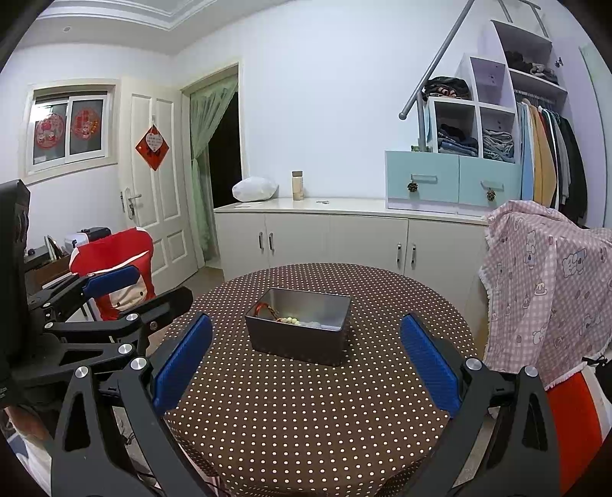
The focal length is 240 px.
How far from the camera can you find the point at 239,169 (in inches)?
87.49

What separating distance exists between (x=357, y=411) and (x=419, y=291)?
1.066 ft

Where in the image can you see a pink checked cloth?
(547, 283)

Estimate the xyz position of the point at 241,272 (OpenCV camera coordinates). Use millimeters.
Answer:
(-410, 145, 1475)

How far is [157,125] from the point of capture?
5.242 ft

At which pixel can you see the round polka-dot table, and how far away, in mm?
(306, 401), 247 mm

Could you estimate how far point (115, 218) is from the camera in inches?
53.11

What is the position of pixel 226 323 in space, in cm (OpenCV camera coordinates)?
(-14.7, 13.8, 40.9)

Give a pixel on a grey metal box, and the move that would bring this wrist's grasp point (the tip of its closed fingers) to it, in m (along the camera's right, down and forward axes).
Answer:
(302, 337), offset (-0.004, 0.080, 0.171)

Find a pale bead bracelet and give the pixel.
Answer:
(289, 319)

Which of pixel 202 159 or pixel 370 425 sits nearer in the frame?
pixel 370 425

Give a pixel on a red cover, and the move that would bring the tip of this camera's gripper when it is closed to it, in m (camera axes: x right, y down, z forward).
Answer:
(115, 260), offset (-0.866, 0.014, 0.691)

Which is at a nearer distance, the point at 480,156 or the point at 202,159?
the point at 480,156

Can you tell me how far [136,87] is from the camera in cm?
123.5

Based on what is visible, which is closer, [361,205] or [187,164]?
[361,205]

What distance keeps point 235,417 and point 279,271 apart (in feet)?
1.410

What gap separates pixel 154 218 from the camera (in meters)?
1.744

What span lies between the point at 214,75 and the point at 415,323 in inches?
96.08

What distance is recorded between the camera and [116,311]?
778 millimetres

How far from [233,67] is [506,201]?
2243 millimetres

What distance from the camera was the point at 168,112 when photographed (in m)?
1.685

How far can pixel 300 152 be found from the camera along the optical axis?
1555 millimetres
